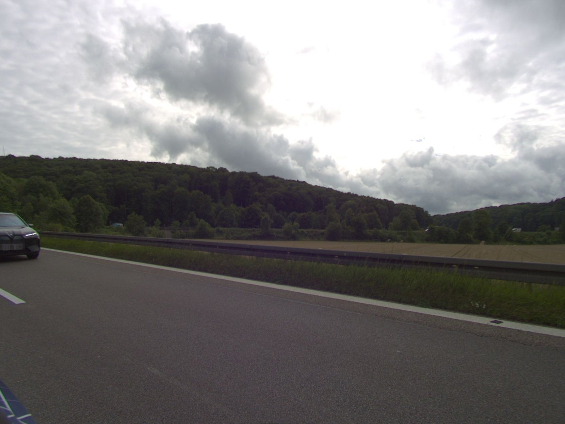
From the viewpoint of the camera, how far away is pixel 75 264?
444 inches

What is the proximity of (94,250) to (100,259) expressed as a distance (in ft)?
5.89

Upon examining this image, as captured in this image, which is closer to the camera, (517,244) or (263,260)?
(517,244)

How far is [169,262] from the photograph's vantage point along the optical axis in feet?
34.9

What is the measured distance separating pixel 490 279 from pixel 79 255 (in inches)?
573

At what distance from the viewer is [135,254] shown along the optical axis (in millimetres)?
12023

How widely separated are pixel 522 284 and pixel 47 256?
15691 millimetres

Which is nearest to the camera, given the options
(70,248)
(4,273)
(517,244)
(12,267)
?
(517,244)

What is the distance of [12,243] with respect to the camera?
552 inches

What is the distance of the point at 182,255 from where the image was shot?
10339 millimetres

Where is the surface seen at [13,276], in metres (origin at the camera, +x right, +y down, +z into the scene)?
(-7.14, 1.63, 9.19)

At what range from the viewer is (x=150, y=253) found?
11532mm

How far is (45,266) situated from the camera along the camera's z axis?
11066 millimetres

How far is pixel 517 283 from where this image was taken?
534cm

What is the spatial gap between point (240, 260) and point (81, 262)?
6.32 meters

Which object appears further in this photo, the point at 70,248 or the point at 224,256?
the point at 70,248

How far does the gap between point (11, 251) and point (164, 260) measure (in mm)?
8174

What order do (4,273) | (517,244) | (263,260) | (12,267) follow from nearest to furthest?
1. (517,244)
2. (263,260)
3. (4,273)
4. (12,267)

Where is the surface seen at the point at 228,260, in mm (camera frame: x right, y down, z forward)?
(-1460, 1249, 9462)

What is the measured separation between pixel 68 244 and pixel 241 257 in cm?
1101

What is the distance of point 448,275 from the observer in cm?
582

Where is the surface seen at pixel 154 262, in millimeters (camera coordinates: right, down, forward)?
(-4039, 1531, 11048)

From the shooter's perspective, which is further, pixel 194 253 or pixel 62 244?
pixel 62 244
